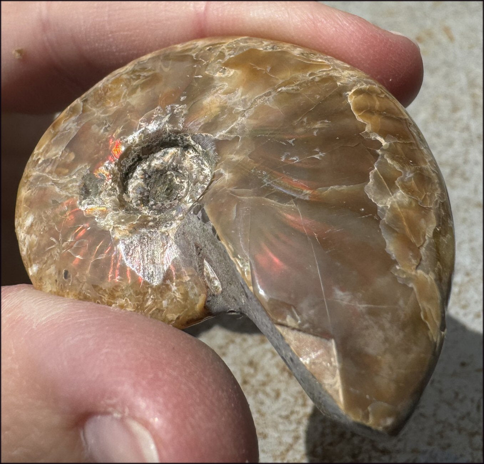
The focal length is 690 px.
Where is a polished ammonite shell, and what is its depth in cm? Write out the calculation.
Location: (253, 213)
Endpoints: (53, 125), (446, 302)
Apparent span = √((446 - 53)² + (302 - 125)²) = 431 px
Actual span ≈ 6.1 cm
Distance = focal length × actual span / apparent span = 690 × 6.1 / 431 = 9.8 cm
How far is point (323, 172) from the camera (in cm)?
9.5
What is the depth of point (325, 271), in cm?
9.1
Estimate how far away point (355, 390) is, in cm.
8.9
